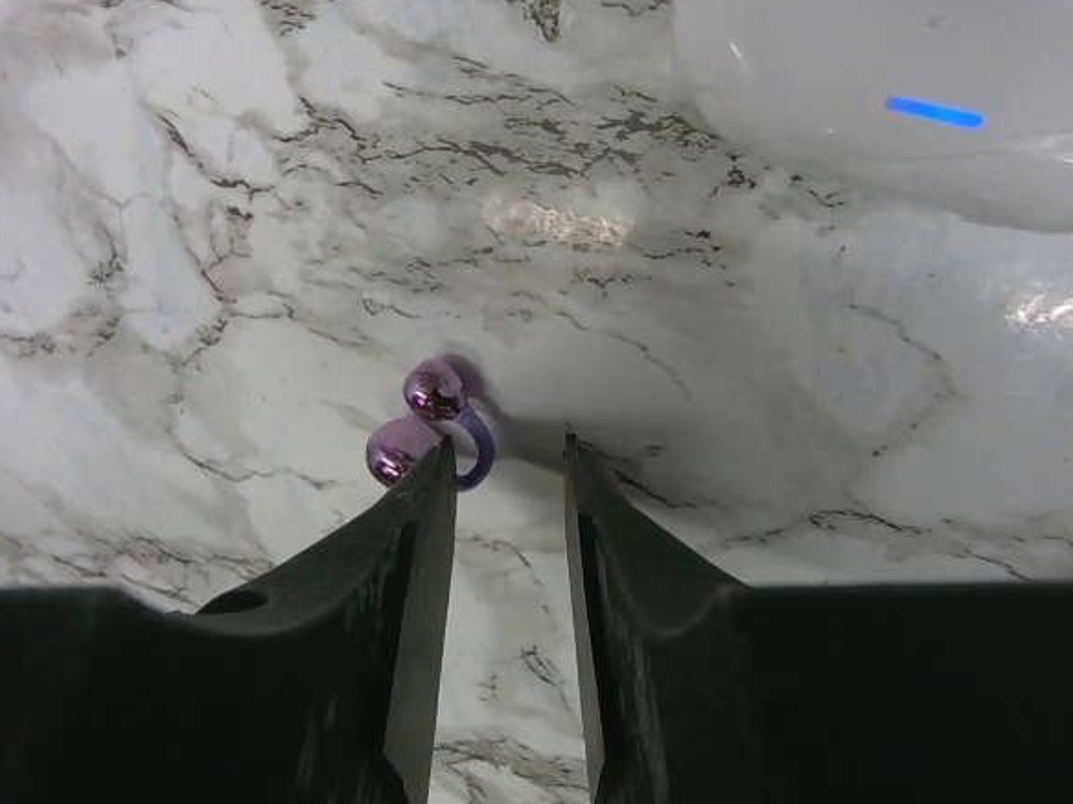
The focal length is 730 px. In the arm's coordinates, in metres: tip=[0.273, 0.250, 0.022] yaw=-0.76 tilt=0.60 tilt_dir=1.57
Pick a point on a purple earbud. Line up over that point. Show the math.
Purple earbud: pixel (433, 389)
Spot straight below the gripper: (526, 443)
Offset right in the image ≈ -0.020 m
Offset up in the image ≈ 0.012 m
Image right, in the arm's axes = (cos(yaw), sin(yaw)) = (cos(-0.76), sin(-0.76)) = (0.725, -0.689)
Image up, in the arm's axes = (-sin(yaw), cos(yaw)) = (0.689, 0.725)
Move = offset right × image right + offset up × image up = -0.020 × (0.725, -0.689) + 0.012 × (0.689, 0.725) = (-0.006, 0.022) m
Goal = tip + move = (0.273, 0.250) + (-0.006, 0.022) = (0.267, 0.272) m
Length of the move = √((-0.006)² + 0.022²) = 0.023 m
Lined up before moving (within 0.02 m)? 0.023 ≥ 0.02, so no
